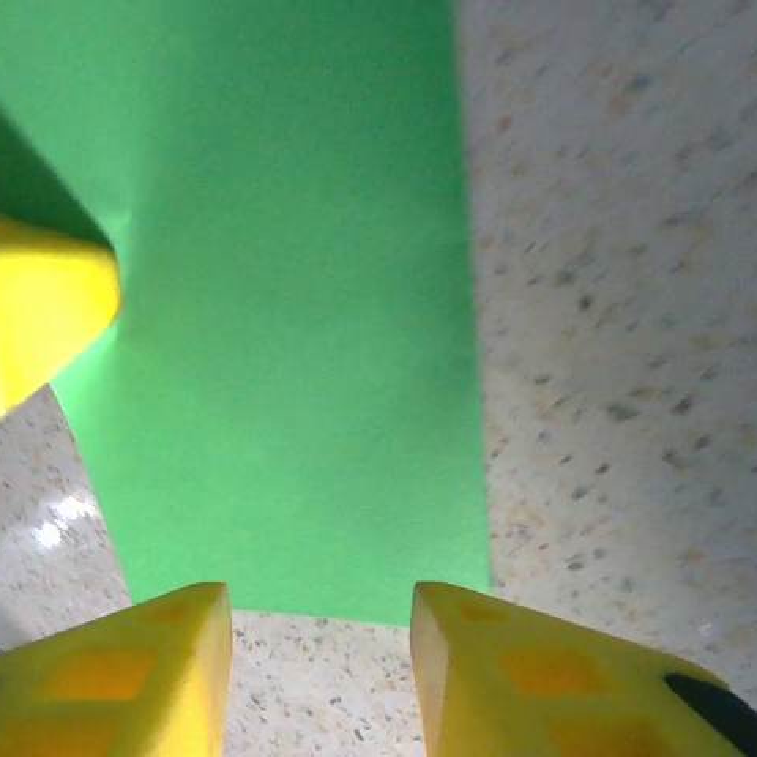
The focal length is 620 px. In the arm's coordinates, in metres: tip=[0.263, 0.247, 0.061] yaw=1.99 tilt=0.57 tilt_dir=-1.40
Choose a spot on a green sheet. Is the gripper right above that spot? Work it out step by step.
Green sheet: pixel (272, 410)
Spot straight below the gripper: (447, 476)
Error right in the picture ~ -0.040 m
Error up in the picture ~ 0.010 m
Picture right, in the arm's axes = (cos(yaw), sin(yaw)) = (cos(1.99), sin(1.99)) = (-0.407, 0.913)
Picture up, in the arm's axes = (-sin(yaw), cos(yaw)) = (-0.913, -0.407)
Move = error right * picture right + error up * picture up = -0.040 * (-0.407, 0.913) + 0.010 * (-0.913, -0.407) = (0.007, -0.041) m
Target = tip + move = (0.263, 0.247) + (0.007, -0.041) = (0.270, 0.206) m
Length of the move = sqrt(0.007**2 + (-0.041)**2) = 0.042 m
Lined up (within 0.02 m)? 0.042 >= 0.02, so no
